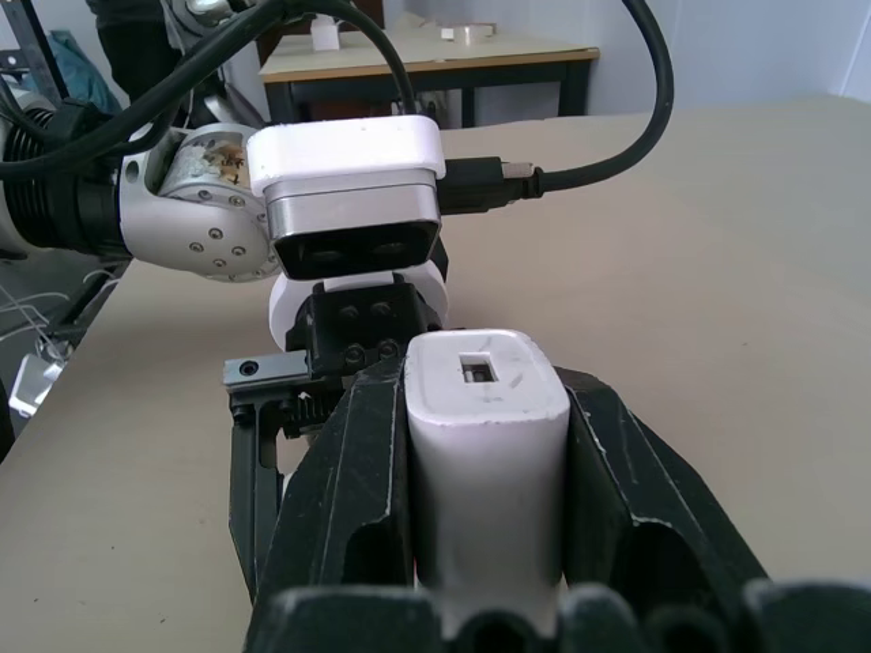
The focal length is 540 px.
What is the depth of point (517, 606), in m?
0.077
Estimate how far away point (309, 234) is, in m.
0.121
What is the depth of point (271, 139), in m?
0.119
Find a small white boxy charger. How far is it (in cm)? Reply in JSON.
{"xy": [487, 427], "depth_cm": 6.8}
